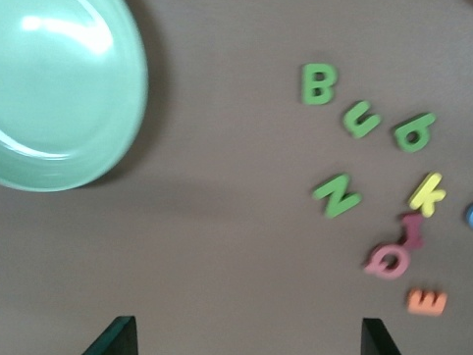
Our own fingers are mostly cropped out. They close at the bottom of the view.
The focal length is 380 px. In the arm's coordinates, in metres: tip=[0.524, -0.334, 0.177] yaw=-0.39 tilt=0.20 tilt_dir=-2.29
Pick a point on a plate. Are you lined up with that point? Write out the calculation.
Plate: at (52, 69)
Where the gripper would land: (274, 208)
Error right in the picture ≈ -0.182 m
Error up in the picture ≈ 0.123 m
Picture right, in the arm's axes = (cos(yaw), sin(yaw)) = (cos(-0.39), sin(-0.39)) = (0.925, -0.380)
Picture up, in the arm's axes = (-sin(yaw), cos(yaw)) = (0.380, 0.925)
Move = error right × picture right + error up × picture up = -0.182 × (0.925, -0.380) + 0.123 × (0.380, 0.925) = (-0.122, 0.183) m
New position = tip + move = (0.524, -0.334) + (-0.122, 0.183) = (0.402, -0.151) m
Distance to move = √((-0.122)² + 0.183²) = 0.220 m
Lined up (within 0.02 m)? 0.220 ≥ 0.02, so no
